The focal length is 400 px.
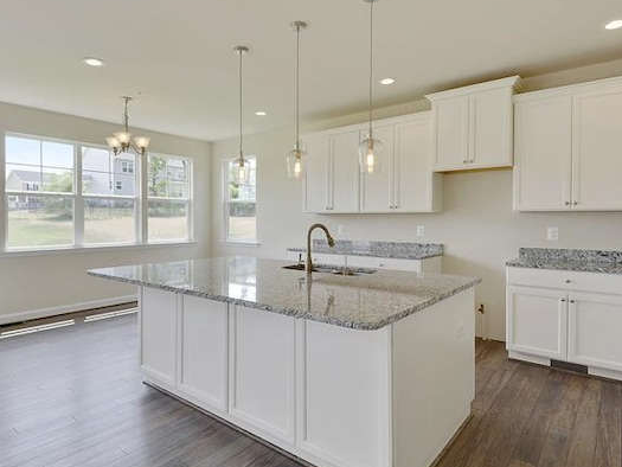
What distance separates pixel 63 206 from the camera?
5105 mm

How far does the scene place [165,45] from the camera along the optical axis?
3036 millimetres

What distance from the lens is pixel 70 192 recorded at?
203 inches

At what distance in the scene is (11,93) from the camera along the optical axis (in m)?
4.15

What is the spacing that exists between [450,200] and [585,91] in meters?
1.50

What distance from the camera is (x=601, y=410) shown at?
2.71 m

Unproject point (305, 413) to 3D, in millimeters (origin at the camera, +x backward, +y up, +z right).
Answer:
(-2016, -913, -33)

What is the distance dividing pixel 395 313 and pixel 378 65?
2.59 meters

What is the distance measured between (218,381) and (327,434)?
0.81 meters

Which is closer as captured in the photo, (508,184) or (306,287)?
(306,287)

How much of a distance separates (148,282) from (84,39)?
1.97m

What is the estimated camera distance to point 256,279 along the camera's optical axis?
2483 mm

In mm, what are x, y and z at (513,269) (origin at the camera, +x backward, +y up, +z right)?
(-3545, -316, 1757)

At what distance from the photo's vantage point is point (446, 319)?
2.22m

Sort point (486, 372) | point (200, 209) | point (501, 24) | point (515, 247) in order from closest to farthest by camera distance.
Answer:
point (501, 24)
point (486, 372)
point (515, 247)
point (200, 209)

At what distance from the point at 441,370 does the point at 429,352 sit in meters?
0.20

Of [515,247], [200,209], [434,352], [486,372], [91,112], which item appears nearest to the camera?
[434,352]

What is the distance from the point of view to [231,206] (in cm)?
680

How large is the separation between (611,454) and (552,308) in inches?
53.2

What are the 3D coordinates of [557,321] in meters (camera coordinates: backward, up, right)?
(-3.36, -0.73, 2.02)

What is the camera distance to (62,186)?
5.09m

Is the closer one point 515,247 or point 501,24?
point 501,24

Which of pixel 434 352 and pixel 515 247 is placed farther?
pixel 515 247
